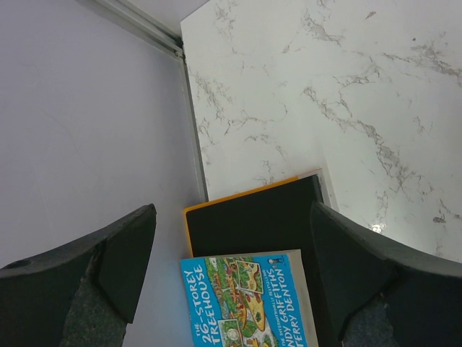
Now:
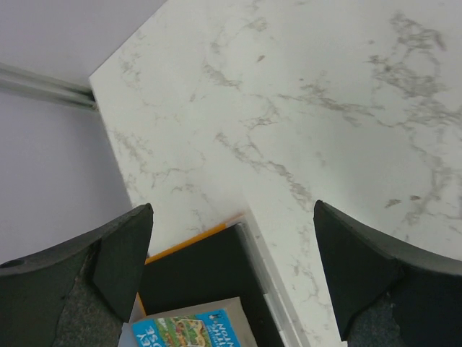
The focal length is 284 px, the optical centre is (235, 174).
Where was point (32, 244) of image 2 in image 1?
[111, 160]
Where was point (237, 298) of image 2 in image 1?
[298, 251]
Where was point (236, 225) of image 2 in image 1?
[312, 177]
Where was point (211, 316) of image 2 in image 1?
[270, 261]
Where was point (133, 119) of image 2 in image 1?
[218, 66]
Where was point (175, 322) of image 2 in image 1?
[228, 262]
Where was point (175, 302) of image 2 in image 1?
[227, 247]
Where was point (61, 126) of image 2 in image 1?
[148, 62]
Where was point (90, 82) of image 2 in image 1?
[180, 27]
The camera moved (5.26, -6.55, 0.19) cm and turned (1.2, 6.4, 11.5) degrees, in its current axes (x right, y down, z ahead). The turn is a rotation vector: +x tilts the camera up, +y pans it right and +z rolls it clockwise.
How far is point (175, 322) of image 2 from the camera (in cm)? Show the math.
Match in image 1: (228, 262)
Lens distortion: small
Without the rotation = (228, 262) rotated by (-1.2, -6.4, -11.5) degrees = (215, 272)
Disparity in y = 272 - 322 = -50 px
Pixels from centre = 272 - 174 = 98 px
Depth = (focal length * move down - pixels from centre * move ahead) / disparity = (284 * (-6.55) - 98 * 0.19) / (-50) = (-1860.2 - 18.62) / (-50) = -1878.82 / (-50) = 37.6 cm
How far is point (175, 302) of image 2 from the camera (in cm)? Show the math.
Match in image 1: (227, 247)
Lens distortion: small
Without the rotation = (227, 247) rotated by (-1.2, -6.4, -11.5) degrees = (211, 257)
Disparity in y = 257 - 302 = -45 px
Pixels from centre = 257 - 174 = 83 px
Depth = (focal length * move down - pixels from centre * move ahead) / disparity = (284 * (-6.55) - 83 * 0.19) / (-45) = (-1860.2 - 15.77) / (-45) = -1875.97 / (-45) = 41.7 cm
